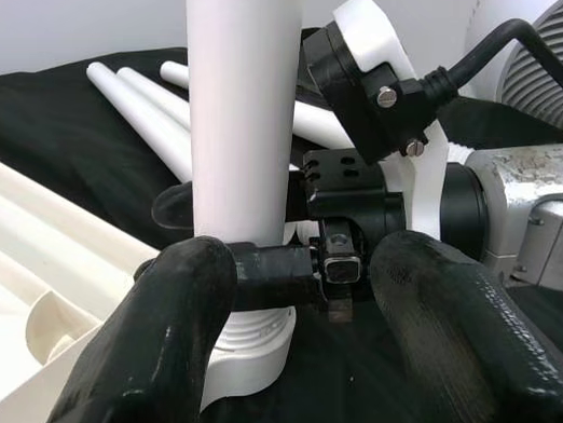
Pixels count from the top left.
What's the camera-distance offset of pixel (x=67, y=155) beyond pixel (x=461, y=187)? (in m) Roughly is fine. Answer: Looks like 0.18 m.
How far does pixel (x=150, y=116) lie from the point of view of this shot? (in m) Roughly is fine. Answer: Estimated at 0.39 m.
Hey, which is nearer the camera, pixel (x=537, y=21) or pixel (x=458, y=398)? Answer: Pixel (x=458, y=398) is closest.
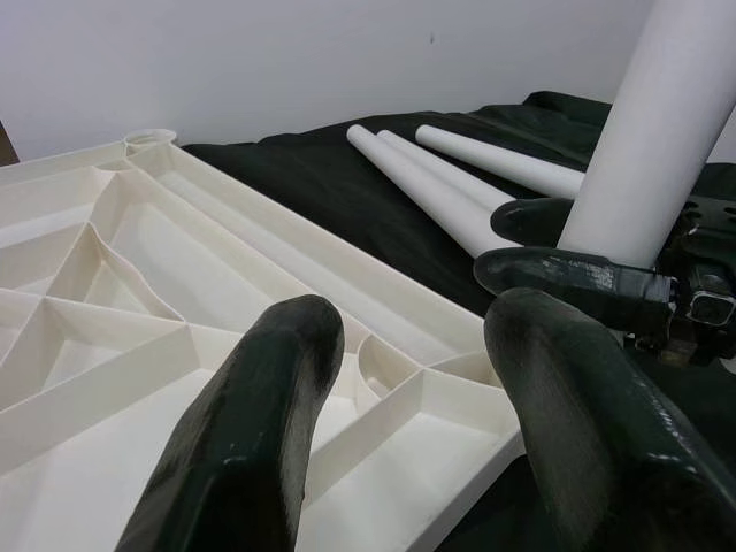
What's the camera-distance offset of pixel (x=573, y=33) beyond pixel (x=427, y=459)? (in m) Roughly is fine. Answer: Looks like 0.60 m.
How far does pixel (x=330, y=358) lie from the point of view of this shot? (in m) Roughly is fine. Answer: Estimated at 0.09 m.
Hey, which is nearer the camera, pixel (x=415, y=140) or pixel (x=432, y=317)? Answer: Pixel (x=432, y=317) is closest.
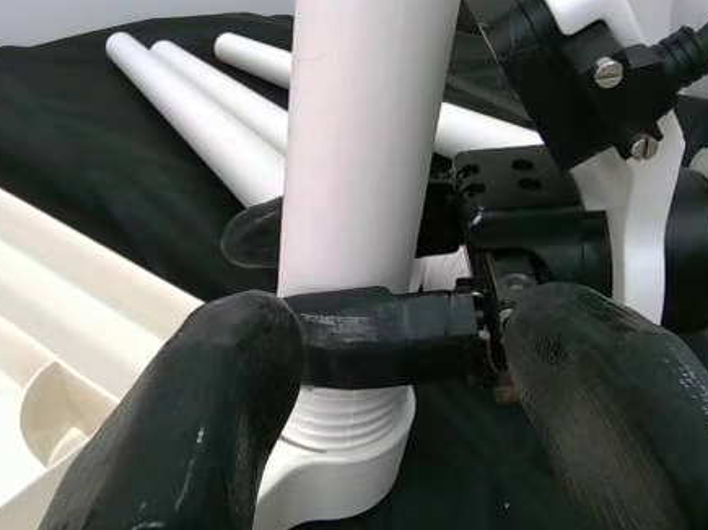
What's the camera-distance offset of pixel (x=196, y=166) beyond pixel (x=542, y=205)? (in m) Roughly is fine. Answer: Looks like 0.22 m.
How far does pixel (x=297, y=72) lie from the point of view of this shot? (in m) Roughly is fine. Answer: Estimated at 0.15 m.
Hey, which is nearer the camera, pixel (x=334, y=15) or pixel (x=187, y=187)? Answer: Pixel (x=334, y=15) is closest.
